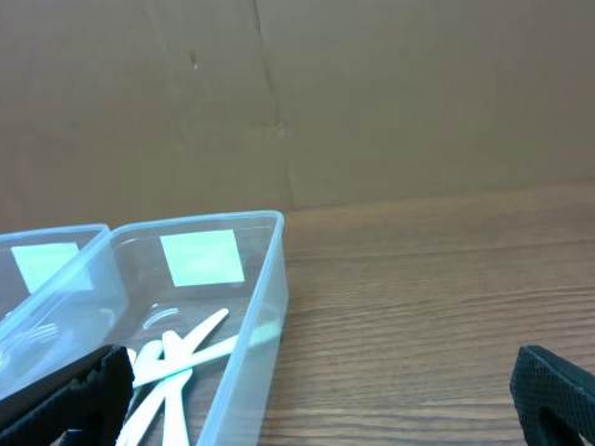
Q: whether the point at (312, 161) is farther from the viewer than the point at (65, 420)
Reply YES or NO.
A: YES
Q: Estimate how far from the lens the point at (283, 118) is. Round it.
A: 58 centimetres
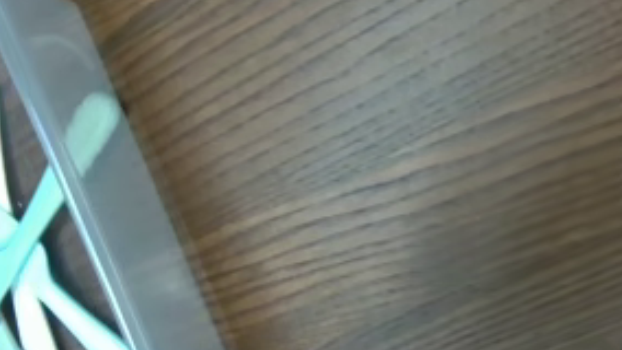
Q: Estimate how far from the lens the point at (97, 86) is. Round it.
A: 35 centimetres
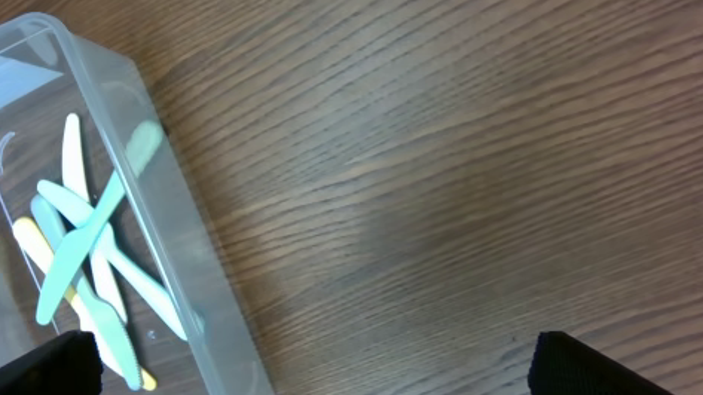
Q: Estimate how far from the lens the point at (234, 217) is. Round it.
A: 36 centimetres
